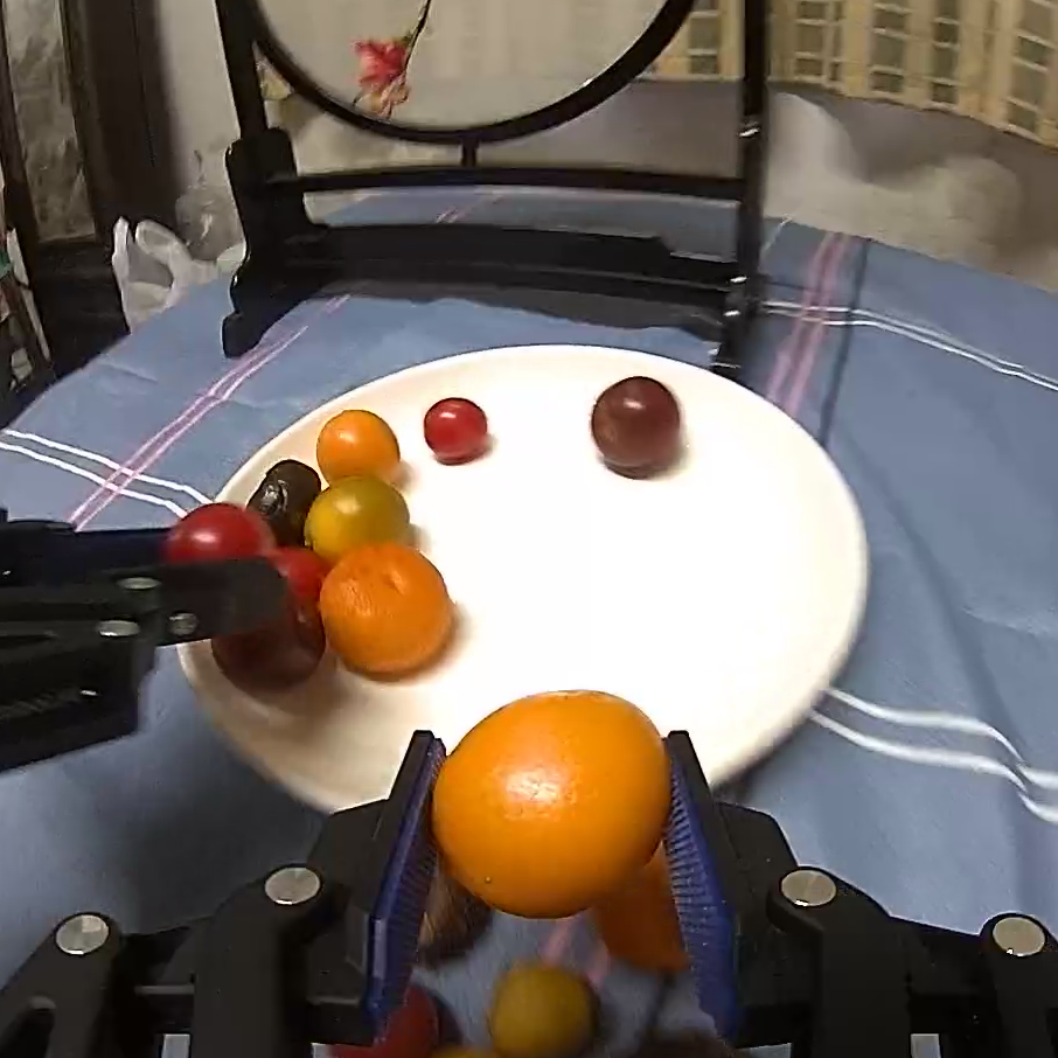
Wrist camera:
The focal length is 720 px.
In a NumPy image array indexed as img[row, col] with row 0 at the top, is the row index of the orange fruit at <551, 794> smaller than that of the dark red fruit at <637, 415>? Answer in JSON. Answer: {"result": "no"}
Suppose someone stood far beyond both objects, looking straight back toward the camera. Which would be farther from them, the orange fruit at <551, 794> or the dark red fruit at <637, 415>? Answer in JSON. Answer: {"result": "the orange fruit"}
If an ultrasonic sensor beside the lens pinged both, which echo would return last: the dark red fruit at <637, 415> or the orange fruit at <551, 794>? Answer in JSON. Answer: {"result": "the dark red fruit"}
